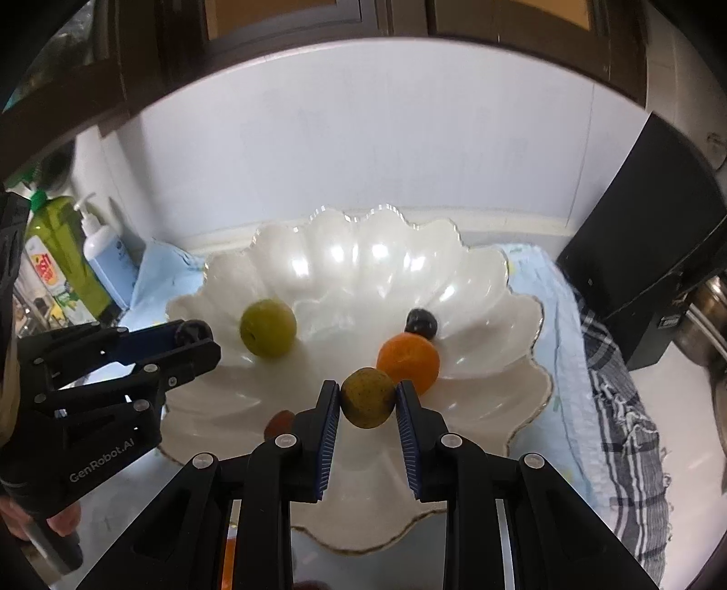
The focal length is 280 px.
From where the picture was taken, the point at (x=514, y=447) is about 162mm away.
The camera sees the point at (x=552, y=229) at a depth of 281mm.
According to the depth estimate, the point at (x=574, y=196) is 255mm from the camera.
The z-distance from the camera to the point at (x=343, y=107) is 208mm.
